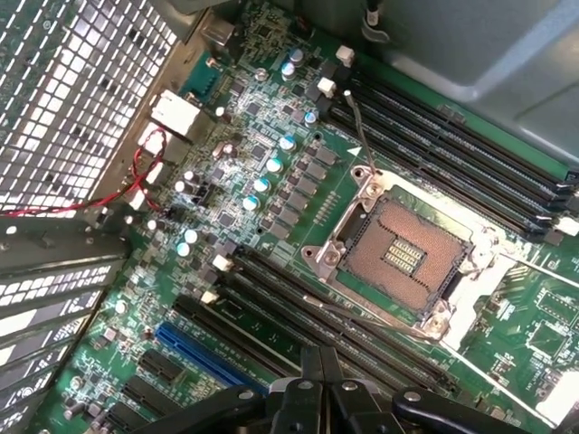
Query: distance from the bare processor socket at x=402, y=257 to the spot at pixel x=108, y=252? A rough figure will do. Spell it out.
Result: One hundred seventy-one millimetres.
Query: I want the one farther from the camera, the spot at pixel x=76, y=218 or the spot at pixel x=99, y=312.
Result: The spot at pixel x=99, y=312.
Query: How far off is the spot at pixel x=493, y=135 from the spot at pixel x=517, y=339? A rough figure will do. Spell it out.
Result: One hundred eighteen millimetres.
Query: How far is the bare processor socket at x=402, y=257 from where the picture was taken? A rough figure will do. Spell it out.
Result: Two hundred seven millimetres.
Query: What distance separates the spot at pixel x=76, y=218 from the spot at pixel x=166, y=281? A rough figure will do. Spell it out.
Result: Sixty-four millimetres.
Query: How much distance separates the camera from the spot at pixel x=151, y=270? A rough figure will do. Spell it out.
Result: Two hundred twenty-five millimetres.
